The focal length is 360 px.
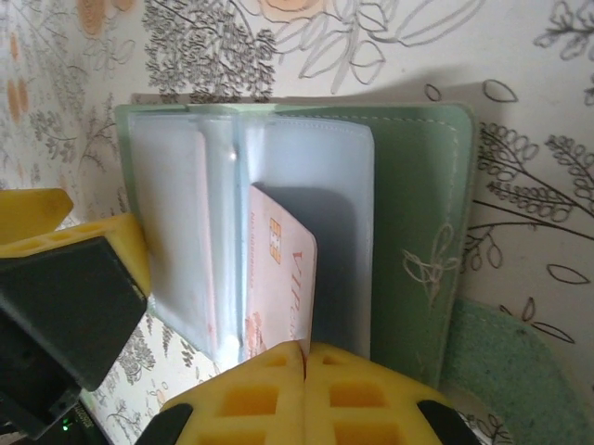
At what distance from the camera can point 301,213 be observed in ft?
0.354

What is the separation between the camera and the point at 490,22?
0.225ft

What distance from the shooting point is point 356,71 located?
0.294ft

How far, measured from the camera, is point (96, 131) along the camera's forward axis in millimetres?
209

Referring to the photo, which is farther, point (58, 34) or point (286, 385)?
point (58, 34)

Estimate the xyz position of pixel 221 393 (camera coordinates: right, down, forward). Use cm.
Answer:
(-1.5, 3.2, 6.8)

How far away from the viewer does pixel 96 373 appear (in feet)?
0.439

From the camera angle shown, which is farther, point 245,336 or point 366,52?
point 245,336

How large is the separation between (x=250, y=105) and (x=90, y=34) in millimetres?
138

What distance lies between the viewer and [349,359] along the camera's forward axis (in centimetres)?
7.9

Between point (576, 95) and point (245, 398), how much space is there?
8.2 cm

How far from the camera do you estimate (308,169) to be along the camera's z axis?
0.103 meters

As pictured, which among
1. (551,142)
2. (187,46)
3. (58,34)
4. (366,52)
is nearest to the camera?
(551,142)

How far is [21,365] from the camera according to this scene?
11.8cm

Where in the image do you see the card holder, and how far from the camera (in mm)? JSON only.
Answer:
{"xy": [418, 213], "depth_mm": 83}

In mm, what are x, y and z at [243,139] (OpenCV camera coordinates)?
(-19, -28, 123)

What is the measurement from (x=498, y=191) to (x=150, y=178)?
14.6 centimetres

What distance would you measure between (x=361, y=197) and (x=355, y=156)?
1.0 centimetres
